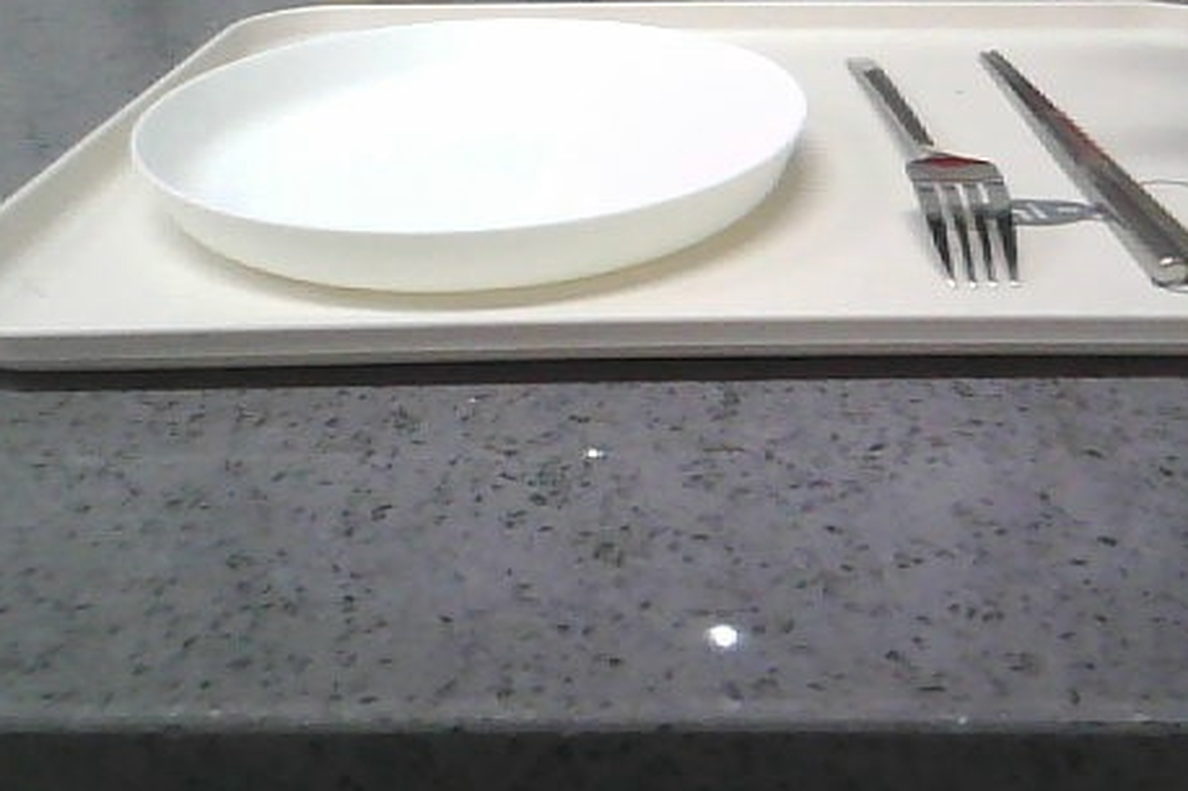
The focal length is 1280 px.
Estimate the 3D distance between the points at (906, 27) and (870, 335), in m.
0.265
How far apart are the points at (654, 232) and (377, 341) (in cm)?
7.1
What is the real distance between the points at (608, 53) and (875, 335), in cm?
21.2
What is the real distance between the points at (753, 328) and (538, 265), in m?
0.056
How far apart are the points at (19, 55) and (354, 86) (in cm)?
49.8
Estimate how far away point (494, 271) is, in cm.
28.6
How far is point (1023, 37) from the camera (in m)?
0.499
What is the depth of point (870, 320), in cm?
26.0
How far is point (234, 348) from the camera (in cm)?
25.9
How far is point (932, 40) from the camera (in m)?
0.499
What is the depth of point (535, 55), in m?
0.444
